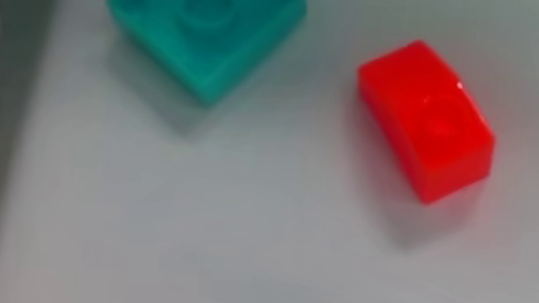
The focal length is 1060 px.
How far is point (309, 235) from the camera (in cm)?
21.5
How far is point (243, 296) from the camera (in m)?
0.210
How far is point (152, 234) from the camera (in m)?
0.217
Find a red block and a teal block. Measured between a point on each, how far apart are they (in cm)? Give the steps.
Red block: pixel (428, 119), depth ≈ 20.9 cm
Teal block: pixel (210, 7), depth ≈ 23.4 cm
Offset in the image plane ≈ 5.1 cm
Depth offset = 23.4 - 20.9 = 2.5 cm
Straight-line distance = sqrt(offset in the image plane^2 + depth offset^2) = sqrt(5.1^2 + 2.5^2) = 5.7 cm
